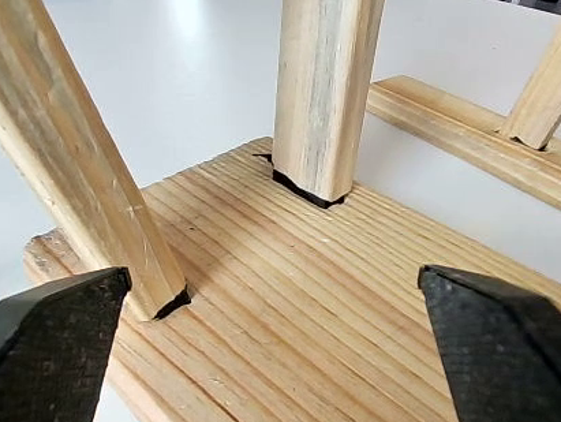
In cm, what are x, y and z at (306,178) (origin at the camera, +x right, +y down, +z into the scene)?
(1.1, -1.4, 18.7)

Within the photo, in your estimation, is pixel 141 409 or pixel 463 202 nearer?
pixel 141 409

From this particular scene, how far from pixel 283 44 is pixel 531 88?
0.160 m

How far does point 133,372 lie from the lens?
11.8cm

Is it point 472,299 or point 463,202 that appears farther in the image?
point 463,202

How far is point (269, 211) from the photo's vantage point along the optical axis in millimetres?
182

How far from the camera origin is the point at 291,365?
0.409 ft

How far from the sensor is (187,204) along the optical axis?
18.1cm

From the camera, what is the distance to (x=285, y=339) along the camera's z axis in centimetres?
13.2

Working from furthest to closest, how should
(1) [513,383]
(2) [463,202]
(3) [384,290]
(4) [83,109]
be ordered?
1. (2) [463,202]
2. (3) [384,290]
3. (4) [83,109]
4. (1) [513,383]

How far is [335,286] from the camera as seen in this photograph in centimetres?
15.2

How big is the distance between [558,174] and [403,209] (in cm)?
11.0

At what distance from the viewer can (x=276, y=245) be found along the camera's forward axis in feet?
0.542

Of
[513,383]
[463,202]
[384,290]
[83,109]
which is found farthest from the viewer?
[463,202]

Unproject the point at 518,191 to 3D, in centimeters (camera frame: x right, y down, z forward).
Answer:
(14.0, -1.0, 25.4)

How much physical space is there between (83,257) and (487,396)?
103 millimetres

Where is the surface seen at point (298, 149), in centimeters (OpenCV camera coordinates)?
(0.8, -2.7, 18.5)

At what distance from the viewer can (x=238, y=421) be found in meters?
0.110

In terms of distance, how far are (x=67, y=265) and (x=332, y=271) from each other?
99 millimetres

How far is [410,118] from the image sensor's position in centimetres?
29.9

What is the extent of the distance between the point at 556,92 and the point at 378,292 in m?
0.172

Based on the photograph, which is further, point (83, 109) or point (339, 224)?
point (339, 224)

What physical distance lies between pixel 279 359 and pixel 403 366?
3.9 centimetres
